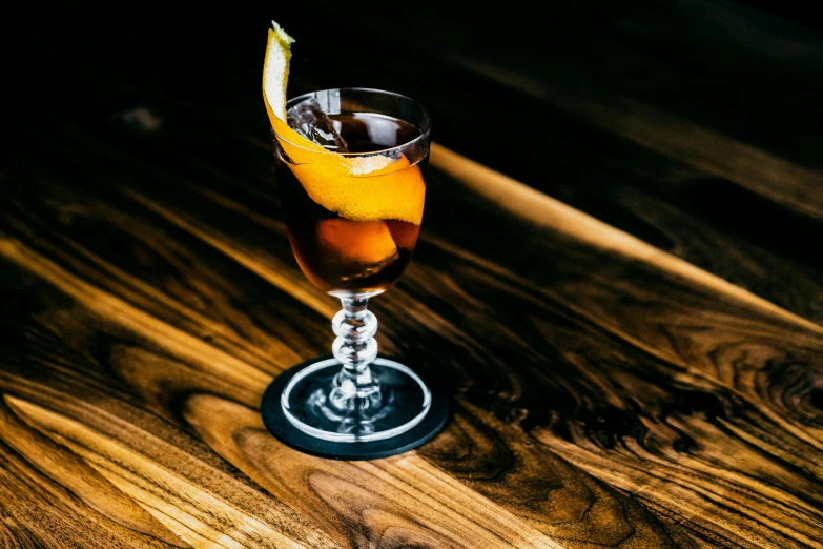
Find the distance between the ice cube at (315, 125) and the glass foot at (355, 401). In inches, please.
5.5

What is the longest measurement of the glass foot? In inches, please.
2.9

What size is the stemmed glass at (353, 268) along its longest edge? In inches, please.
6.8

